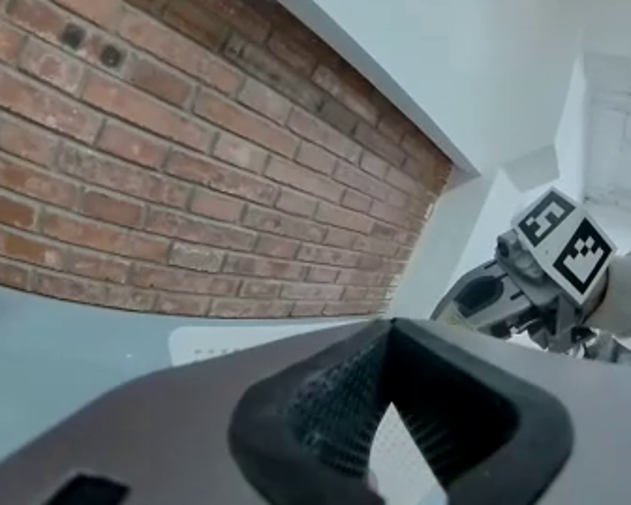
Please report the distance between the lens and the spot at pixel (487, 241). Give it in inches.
41.4

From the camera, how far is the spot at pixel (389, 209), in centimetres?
91.0

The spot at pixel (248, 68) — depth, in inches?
19.0

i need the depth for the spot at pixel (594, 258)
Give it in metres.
0.172

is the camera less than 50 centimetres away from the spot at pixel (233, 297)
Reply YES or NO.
NO

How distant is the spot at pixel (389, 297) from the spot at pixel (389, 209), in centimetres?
41.8

